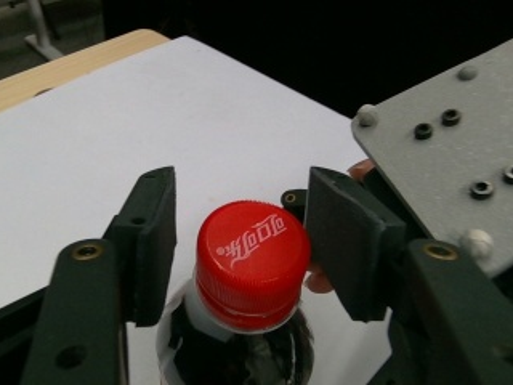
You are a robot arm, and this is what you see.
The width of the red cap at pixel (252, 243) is 30 millimeters.
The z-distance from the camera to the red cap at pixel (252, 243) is 102 millimeters.
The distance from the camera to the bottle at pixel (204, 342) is 117 millimeters.
